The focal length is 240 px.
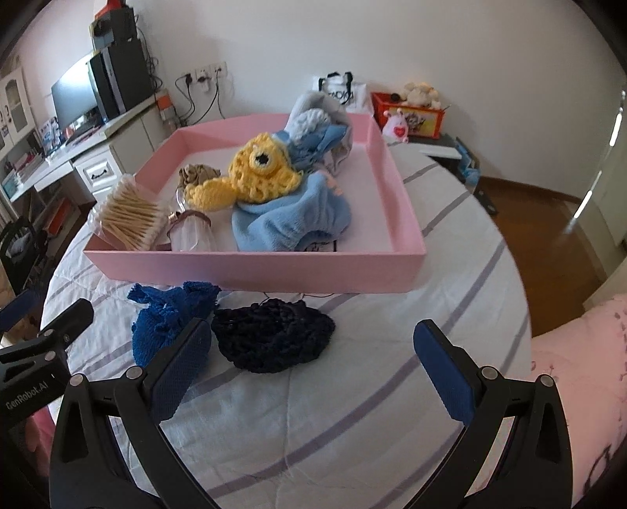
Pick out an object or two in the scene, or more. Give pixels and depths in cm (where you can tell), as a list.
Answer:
- light blue cloth (290, 223): 16.0 cm
- clear pouch (192, 233)
- beige scrunchie (196, 174): 24.6 cm
- white bag (341, 92): 95.8 cm
- pink tray (254, 270): 15.9 cm
- yellow crochet toy (254, 172): 19.1 cm

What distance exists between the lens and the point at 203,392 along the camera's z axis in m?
0.132

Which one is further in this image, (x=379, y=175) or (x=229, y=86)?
(x=229, y=86)

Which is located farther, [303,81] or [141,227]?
[303,81]

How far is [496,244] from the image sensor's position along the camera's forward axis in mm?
197

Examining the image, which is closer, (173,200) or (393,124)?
(173,200)

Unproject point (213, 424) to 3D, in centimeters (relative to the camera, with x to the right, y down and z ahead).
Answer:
(-6.2, 11.1, 11.8)

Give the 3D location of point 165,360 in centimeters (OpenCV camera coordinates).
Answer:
(-5.2, 3.9, 6.9)

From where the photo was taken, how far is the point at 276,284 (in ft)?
0.559

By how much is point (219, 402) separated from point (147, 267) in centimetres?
11.9

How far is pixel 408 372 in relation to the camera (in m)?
0.135

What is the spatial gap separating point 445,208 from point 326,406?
0.730 ft

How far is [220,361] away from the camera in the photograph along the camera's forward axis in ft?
0.482

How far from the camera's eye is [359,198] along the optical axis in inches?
9.53

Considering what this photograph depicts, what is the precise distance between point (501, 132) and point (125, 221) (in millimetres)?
1948

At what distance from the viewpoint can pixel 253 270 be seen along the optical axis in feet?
0.520

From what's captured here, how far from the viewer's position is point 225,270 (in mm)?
161

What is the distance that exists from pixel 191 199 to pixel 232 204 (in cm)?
3.9
